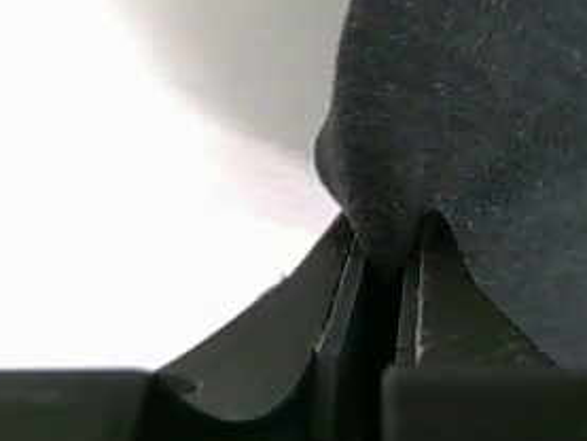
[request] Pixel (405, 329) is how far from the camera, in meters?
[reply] 0.094 m
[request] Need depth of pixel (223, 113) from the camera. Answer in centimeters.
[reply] 24.2 cm
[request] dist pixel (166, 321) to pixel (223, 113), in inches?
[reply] 3.7 in
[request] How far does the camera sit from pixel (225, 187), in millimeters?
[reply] 261 mm
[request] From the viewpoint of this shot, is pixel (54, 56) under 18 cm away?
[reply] No
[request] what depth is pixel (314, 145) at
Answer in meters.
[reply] 0.248 m
